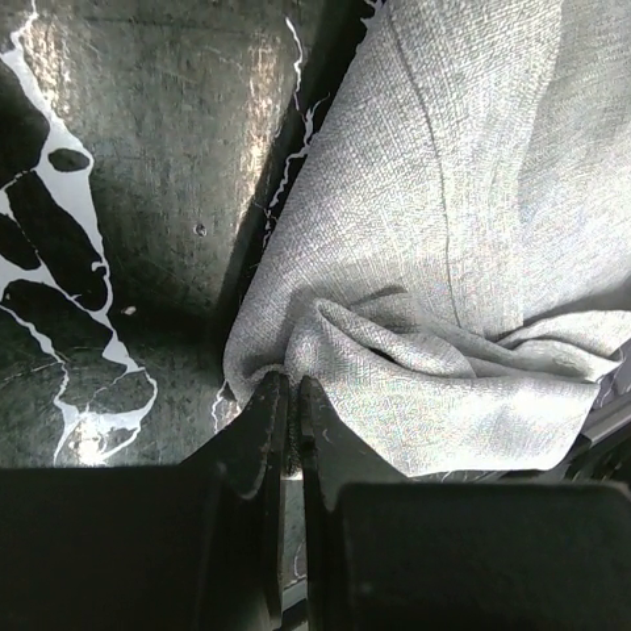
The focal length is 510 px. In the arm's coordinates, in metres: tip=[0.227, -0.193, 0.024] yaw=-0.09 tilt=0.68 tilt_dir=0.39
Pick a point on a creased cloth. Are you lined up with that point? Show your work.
Creased cloth: pixel (462, 268)
Where the gripper would land if lowered straight down: (297, 386)
Error right in the picture ~ 0.081 m
Error up in the picture ~ 0.011 m
Picture right, in the arm's axes = (cos(yaw), sin(yaw)) = (cos(-0.09), sin(-0.09)) = (0.996, -0.090)
Picture up, in the arm's axes = (-sin(yaw), cos(yaw)) = (0.090, 0.996)
Move = error right * picture right + error up * picture up = 0.081 * (0.996, -0.090) + 0.011 * (0.090, 0.996) = (0.082, 0.004) m
Goal = tip + move = (0.227, -0.193) + (0.082, 0.004) = (0.309, -0.189) m
Distance to move = sqrt(0.082**2 + 0.004**2) = 0.082 m
Lined up (within 0.02 m)? 0.082 >= 0.02, so no
